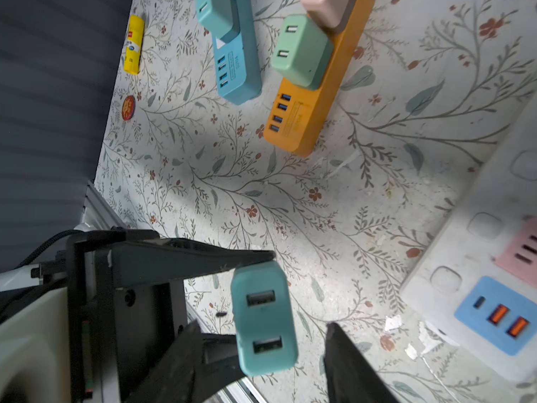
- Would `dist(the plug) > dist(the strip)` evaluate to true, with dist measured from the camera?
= no
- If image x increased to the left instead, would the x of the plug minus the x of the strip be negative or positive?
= positive
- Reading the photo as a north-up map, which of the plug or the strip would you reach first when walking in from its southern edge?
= the plug
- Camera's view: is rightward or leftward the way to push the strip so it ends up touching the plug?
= leftward
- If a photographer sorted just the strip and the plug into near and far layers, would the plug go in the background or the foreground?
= the foreground
